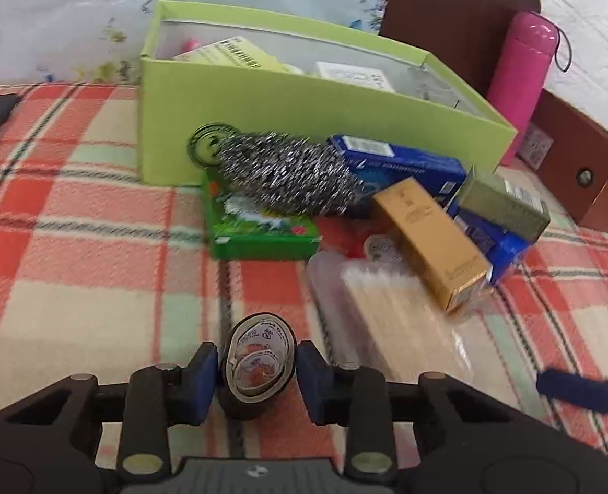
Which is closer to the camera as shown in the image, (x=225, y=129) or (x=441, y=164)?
(x=225, y=129)

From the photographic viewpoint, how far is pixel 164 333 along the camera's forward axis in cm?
16.7

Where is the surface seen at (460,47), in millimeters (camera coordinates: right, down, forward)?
(193, -236, 393)

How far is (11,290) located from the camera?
153 mm

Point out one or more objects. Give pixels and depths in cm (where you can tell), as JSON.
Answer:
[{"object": "open light-green box", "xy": [314, 133]}, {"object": "gold box", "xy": [429, 243], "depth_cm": 20.6}, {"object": "olive box", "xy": [505, 203], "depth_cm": 21.8}, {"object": "steel scourer", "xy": [288, 175], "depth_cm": 19.6}, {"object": "small green box", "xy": [262, 232], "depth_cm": 20.7}]

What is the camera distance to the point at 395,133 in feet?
0.809

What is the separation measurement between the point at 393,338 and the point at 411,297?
1.12 inches

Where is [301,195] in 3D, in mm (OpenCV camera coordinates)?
(-1, -27, 203)

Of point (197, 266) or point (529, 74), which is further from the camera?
point (529, 74)

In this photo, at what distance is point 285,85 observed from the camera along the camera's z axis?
0.205 meters

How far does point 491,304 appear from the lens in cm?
25.6

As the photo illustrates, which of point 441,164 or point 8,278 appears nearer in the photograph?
point 8,278

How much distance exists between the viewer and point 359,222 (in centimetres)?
26.8

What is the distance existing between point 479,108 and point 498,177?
0.118 m

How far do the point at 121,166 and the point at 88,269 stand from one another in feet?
0.303

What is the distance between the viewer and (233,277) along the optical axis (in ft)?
0.663

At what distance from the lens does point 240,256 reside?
21.0cm

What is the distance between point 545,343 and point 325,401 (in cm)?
23.1
